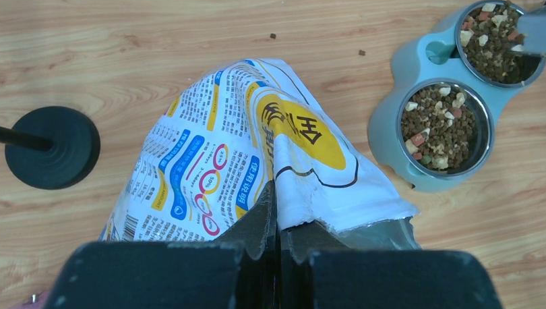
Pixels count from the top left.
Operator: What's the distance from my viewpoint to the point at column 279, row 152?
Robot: 13.7 cm.
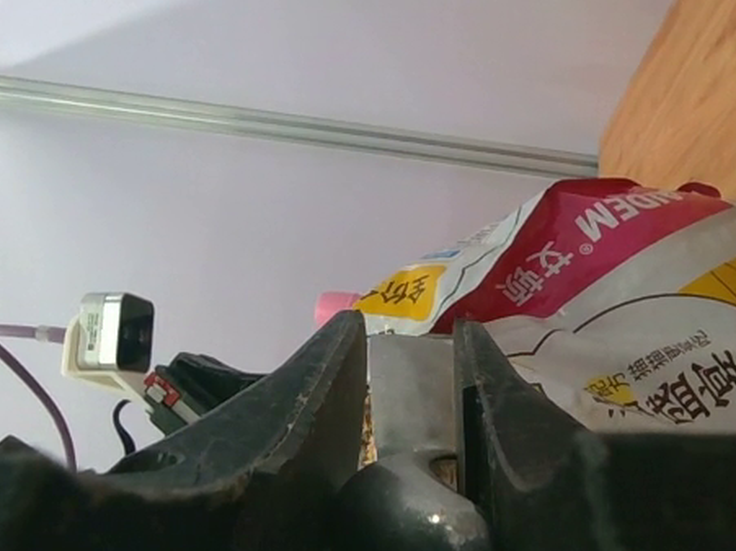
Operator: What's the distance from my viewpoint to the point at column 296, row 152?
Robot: 103.4 cm.
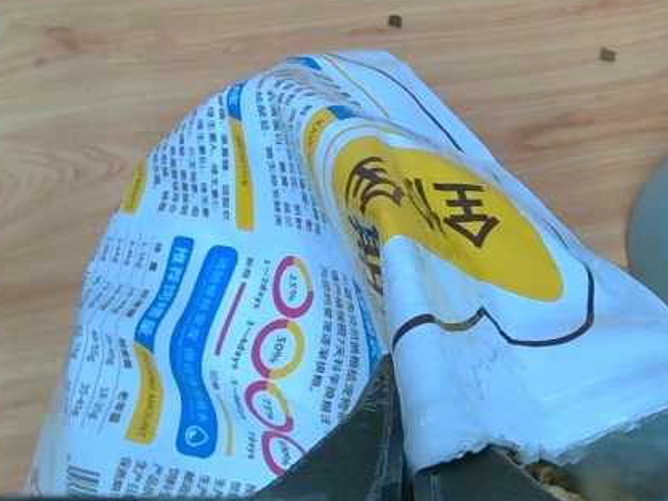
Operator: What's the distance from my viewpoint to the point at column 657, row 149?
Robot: 41.1 cm.
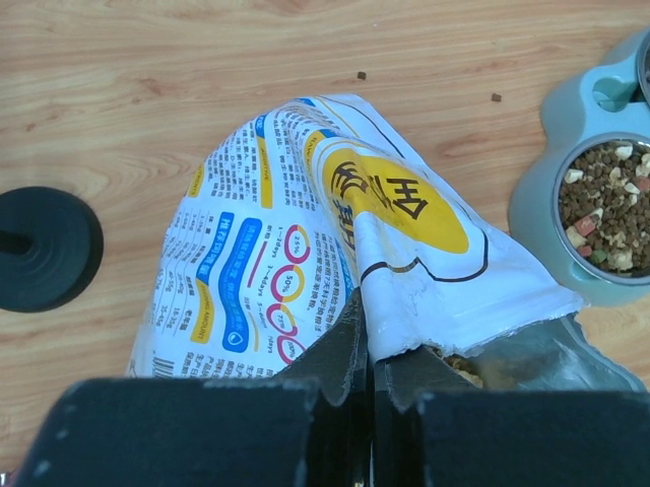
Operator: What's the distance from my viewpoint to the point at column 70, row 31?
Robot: 44.8 cm.
